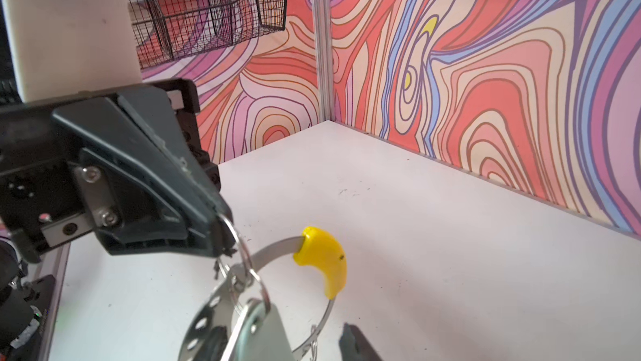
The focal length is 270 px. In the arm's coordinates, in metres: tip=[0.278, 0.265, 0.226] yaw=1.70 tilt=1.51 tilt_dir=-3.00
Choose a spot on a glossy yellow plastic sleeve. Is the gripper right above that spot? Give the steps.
Glossy yellow plastic sleeve: at (321, 252)
Where the gripper would land: (278, 344)
Gap right in the picture: about 0.021 m
Gap up in the picture: about 0.038 m
Picture right, in the arm's axes = (cos(yaw), sin(yaw)) = (cos(1.70), sin(1.70)) = (-0.129, 0.992)
Picture up, in the arm's axes = (-sin(yaw), cos(yaw)) = (-0.992, -0.129)
Move = gap right * picture right + gap up * picture up = 0.021 * (-0.129, 0.992) + 0.038 * (-0.992, -0.129) = (-0.040, 0.016) m
New position = tip + move = (0.278, 0.265) + (-0.040, 0.016) = (0.238, 0.281) m
Length of the move = sqrt((-0.040)^2 + 0.016^2) = 0.043 m
Lined up (within 0.02 m)? 0.043 >= 0.02, so no
